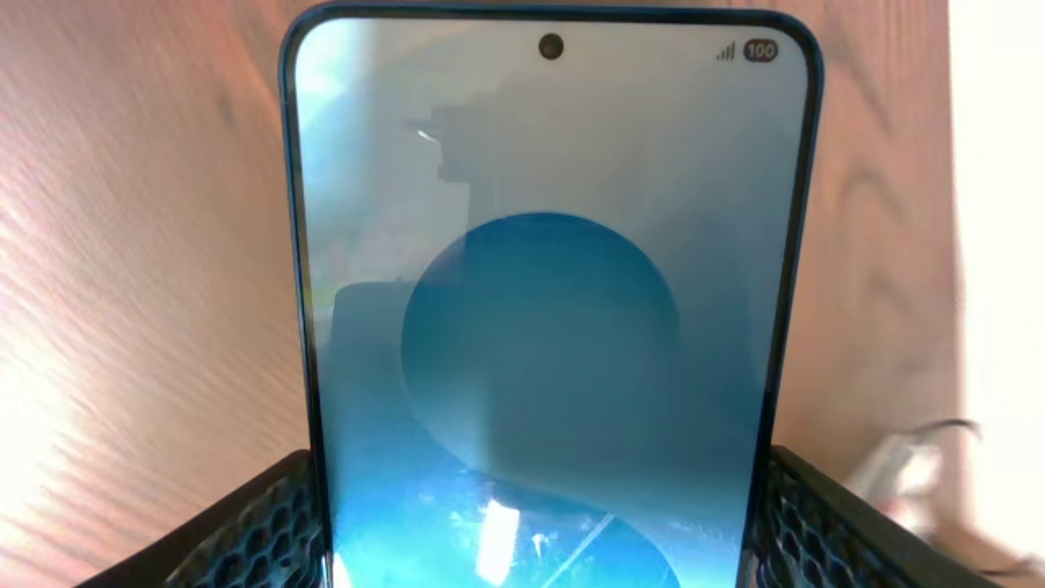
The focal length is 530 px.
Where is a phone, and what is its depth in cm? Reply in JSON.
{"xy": [549, 155], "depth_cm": 7.3}
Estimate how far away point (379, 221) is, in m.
0.075
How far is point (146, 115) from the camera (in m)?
0.158
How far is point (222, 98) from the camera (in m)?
0.166
